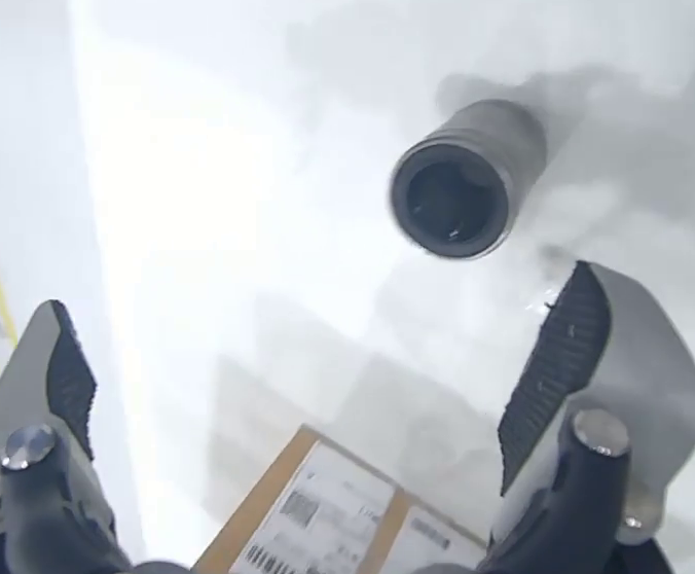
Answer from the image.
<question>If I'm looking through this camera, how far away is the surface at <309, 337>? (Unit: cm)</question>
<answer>About 37.0 cm</answer>
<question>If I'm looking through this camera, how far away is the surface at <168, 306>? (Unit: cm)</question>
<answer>About 44.0 cm</answer>
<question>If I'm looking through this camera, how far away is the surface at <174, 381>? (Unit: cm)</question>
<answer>About 50.2 cm</answer>
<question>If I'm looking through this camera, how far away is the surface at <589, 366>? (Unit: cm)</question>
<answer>About 8.3 cm</answer>
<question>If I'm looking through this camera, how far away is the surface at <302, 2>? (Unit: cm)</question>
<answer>About 24.2 cm</answer>
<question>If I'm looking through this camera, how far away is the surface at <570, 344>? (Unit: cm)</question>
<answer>About 9.2 cm</answer>
